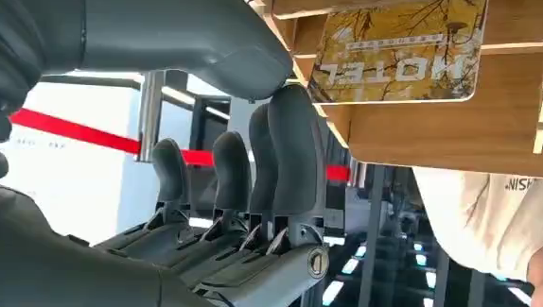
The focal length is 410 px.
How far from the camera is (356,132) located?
24.0 centimetres

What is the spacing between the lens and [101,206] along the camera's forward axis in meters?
3.164

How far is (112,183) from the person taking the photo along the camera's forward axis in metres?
3.197

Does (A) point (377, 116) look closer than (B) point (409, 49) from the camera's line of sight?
No

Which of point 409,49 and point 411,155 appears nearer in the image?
point 409,49

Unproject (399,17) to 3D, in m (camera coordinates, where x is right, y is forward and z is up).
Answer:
(0.043, 0.139, 0.046)

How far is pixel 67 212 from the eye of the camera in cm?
316.0

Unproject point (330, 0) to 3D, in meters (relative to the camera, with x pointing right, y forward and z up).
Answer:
(0.022, 0.151, 0.055)

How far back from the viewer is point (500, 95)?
0.202m

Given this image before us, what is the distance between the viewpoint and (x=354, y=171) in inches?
53.87

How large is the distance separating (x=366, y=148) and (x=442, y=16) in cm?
11.2

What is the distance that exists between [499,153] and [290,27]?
11.9 centimetres

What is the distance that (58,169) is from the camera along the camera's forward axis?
322.1 centimetres

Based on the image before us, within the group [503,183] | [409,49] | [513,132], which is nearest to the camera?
[409,49]

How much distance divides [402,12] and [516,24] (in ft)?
0.126

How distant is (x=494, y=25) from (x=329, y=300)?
11.858 feet

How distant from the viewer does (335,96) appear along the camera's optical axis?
0.448ft

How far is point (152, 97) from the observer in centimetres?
145.7

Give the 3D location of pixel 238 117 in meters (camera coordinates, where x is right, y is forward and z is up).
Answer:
(-0.090, 1.157, 0.098)

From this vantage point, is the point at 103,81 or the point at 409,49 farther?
the point at 103,81

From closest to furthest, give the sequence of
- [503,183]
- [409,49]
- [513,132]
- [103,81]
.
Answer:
1. [409,49]
2. [513,132]
3. [503,183]
4. [103,81]

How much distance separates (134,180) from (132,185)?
0.133ft

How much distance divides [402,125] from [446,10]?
10.1cm
